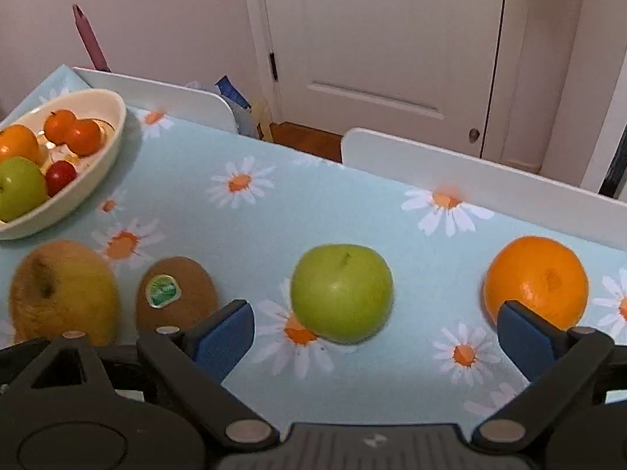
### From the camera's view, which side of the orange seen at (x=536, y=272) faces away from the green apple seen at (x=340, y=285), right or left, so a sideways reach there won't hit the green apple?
Right.

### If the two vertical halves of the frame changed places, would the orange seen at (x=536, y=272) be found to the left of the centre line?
Yes.

